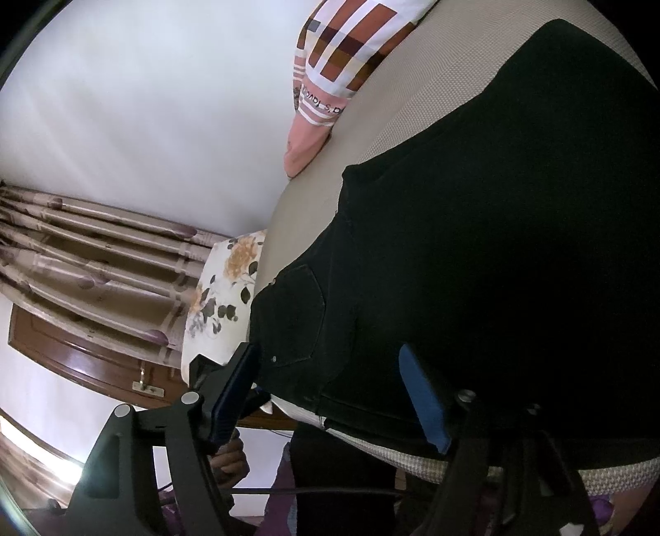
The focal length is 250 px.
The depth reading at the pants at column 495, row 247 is 10 cm.
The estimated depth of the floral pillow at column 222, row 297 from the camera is 80 cm.
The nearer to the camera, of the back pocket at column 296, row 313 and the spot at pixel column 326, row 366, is the spot at pixel column 326, row 366.
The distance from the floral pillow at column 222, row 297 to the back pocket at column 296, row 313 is 59 cm.
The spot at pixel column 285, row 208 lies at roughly 65 cm from the camera.
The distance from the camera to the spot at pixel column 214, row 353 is 75 cm.
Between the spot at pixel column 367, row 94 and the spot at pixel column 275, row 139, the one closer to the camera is the spot at pixel column 367, row 94.
